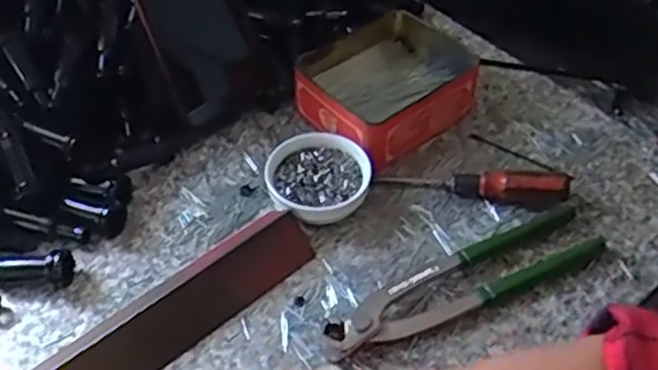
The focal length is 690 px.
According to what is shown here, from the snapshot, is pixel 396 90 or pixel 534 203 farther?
pixel 396 90

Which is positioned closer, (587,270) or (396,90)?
(587,270)

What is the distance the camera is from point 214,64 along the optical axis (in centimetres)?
54.7

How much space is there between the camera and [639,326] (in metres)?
0.310

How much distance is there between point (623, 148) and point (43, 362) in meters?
0.437

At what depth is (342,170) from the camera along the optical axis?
494 millimetres

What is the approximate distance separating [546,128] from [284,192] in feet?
0.735

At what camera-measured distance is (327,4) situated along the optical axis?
0.601 meters

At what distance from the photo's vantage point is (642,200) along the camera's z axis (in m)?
0.500

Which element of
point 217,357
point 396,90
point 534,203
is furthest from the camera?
point 396,90

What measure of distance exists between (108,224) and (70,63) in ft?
0.433

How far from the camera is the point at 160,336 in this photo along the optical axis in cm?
41.9

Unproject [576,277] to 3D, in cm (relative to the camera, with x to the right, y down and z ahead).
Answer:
(16.3, 6.1, 45.4)

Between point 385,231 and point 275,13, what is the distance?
21.3 centimetres

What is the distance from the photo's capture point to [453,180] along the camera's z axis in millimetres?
500

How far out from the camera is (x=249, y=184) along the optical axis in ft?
1.675

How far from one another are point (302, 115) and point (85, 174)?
0.171 m

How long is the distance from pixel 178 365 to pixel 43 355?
0.081 meters

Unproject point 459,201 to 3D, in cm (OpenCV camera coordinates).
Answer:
(9.5, 1.2, 49.7)

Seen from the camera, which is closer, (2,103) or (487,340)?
(487,340)

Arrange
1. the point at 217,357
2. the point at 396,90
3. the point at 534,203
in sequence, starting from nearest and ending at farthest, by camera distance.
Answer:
1. the point at 217,357
2. the point at 534,203
3. the point at 396,90

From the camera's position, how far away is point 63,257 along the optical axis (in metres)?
0.449

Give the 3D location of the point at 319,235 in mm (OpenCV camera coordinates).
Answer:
(-6, 34, 482)
